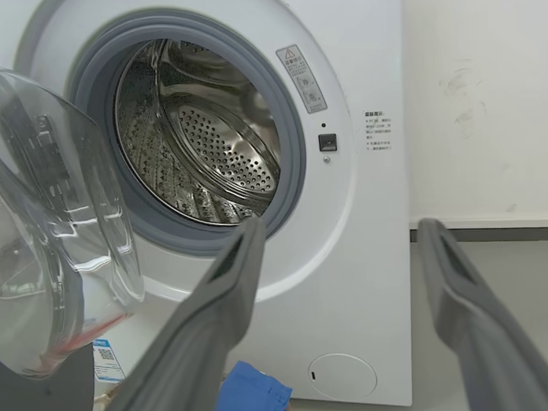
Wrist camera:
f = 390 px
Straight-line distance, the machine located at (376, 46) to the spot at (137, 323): 57.9 cm.
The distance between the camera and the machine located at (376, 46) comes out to 40.6 cm.
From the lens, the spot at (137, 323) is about 69.6 cm away.
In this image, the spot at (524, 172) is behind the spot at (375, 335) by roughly 38.3 cm.
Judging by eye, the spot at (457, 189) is 102.4 cm from the camera.
